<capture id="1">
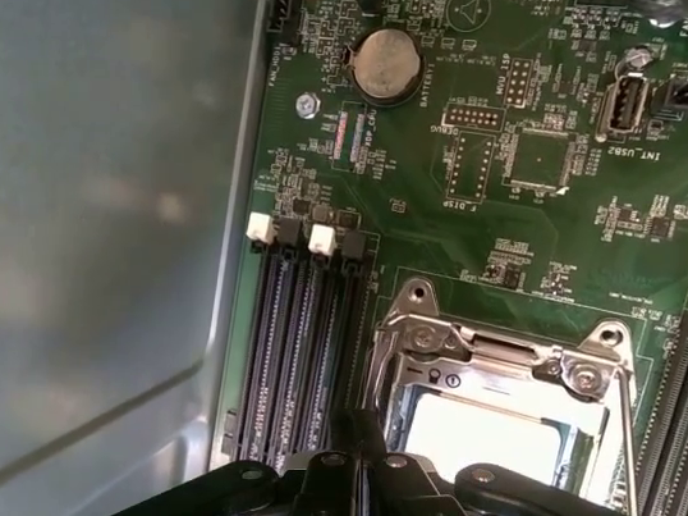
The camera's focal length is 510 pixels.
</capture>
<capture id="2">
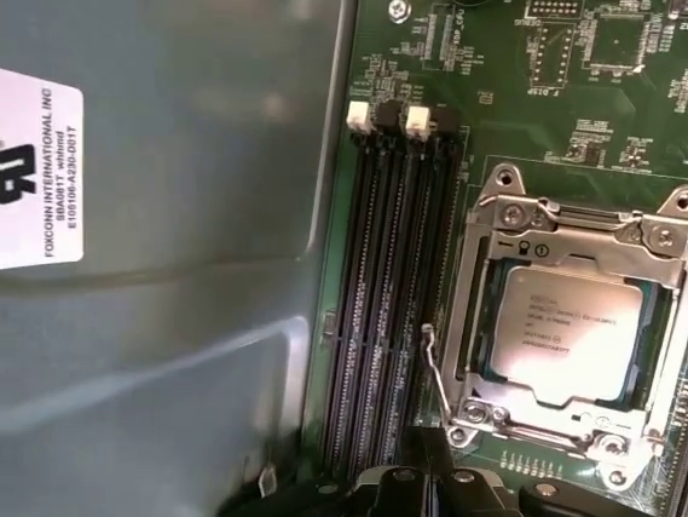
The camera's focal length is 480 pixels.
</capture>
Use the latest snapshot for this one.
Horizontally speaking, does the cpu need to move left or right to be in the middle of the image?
left
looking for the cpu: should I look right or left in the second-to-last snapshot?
right
